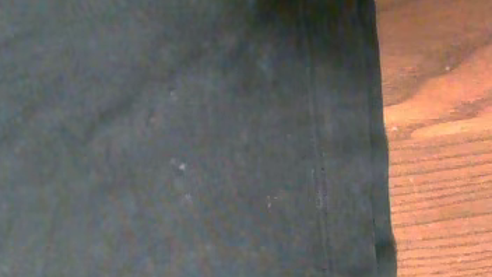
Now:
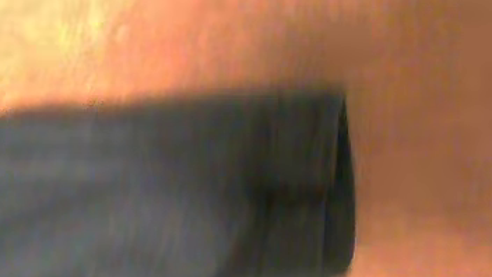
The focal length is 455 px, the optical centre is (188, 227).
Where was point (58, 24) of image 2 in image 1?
out of view
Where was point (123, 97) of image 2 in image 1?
out of view
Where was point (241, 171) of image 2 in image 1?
out of view
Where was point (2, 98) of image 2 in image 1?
out of view
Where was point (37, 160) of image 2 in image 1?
out of view
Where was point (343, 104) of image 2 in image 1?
out of view
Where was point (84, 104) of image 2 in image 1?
out of view
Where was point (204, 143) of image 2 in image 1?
out of view
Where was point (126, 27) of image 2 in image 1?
out of view
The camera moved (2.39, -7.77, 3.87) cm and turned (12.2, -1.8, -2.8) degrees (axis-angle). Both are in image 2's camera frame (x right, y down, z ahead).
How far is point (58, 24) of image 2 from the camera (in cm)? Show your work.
In image 1: out of view, so can't triangulate
Depth ≈ 17.1 cm
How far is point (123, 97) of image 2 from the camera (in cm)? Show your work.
In image 1: out of view, so can't triangulate
Depth ≈ 16.7 cm
